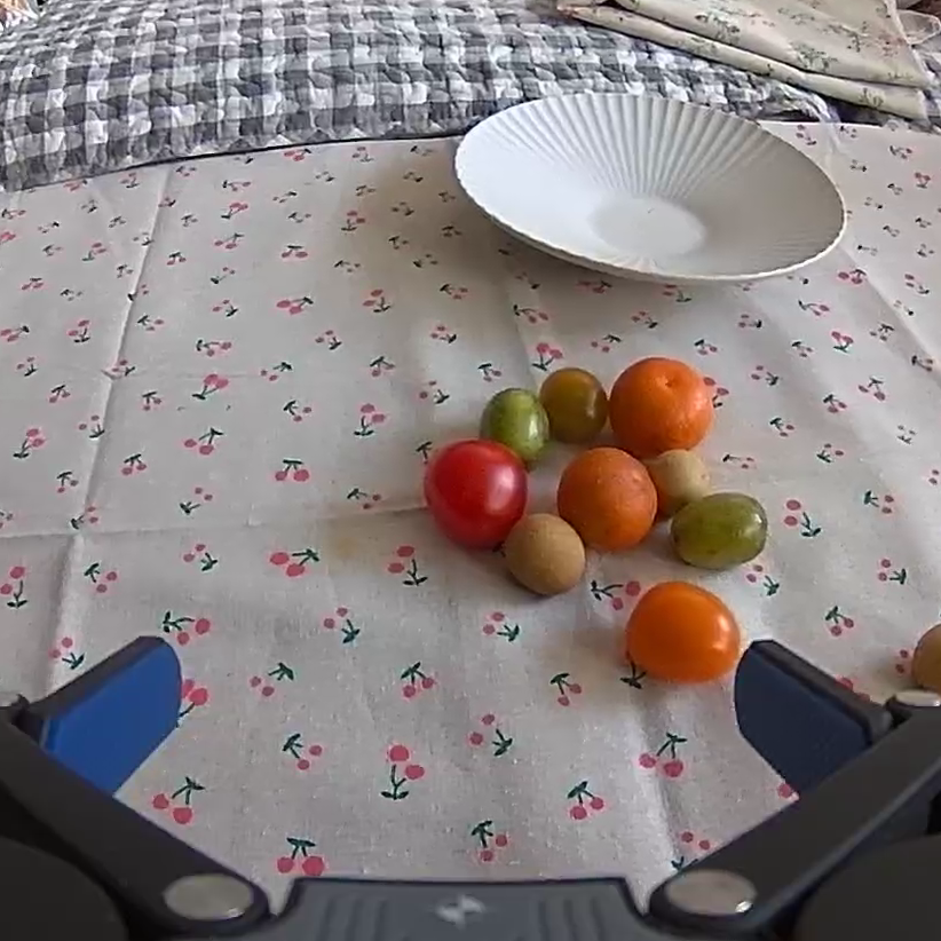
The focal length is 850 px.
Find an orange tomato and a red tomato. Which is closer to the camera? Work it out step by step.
Orange tomato: at (682, 632), depth ~ 25.7 cm
Red tomato: at (475, 492), depth ~ 29.4 cm
Depths: 25.7 < 29.4
Answer: orange tomato
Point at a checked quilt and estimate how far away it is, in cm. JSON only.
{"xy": [239, 42], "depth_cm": 53.2}
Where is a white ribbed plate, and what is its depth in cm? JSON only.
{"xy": [651, 186], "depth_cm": 48.3}
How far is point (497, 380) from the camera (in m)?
0.372
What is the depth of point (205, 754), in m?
0.249
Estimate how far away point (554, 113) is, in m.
0.494
